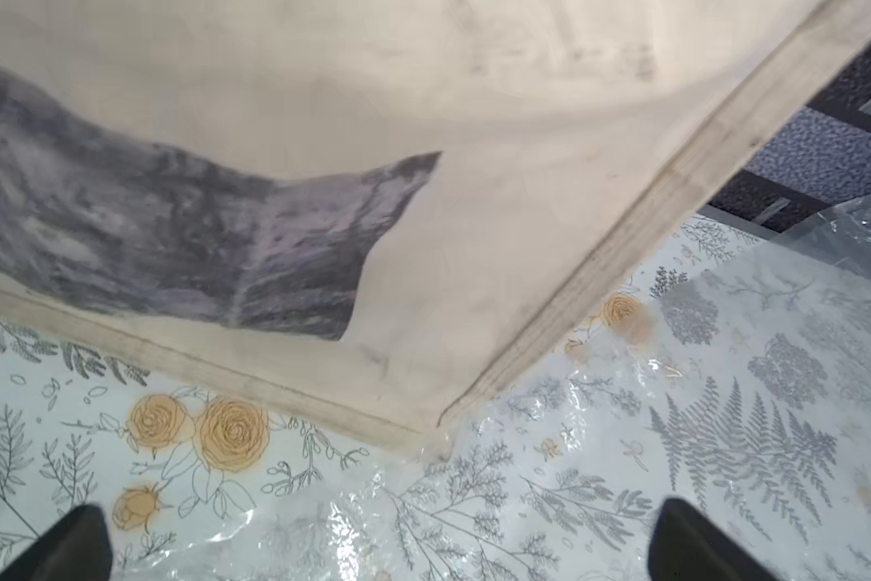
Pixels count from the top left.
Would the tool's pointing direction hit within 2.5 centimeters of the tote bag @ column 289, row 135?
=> No
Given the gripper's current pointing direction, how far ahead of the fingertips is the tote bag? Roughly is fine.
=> 3 centimeters
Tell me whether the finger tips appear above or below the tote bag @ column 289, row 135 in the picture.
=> Below
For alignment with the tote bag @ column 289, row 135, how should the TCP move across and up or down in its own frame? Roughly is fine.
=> 1 centimeter to the left and 5 centimeters up
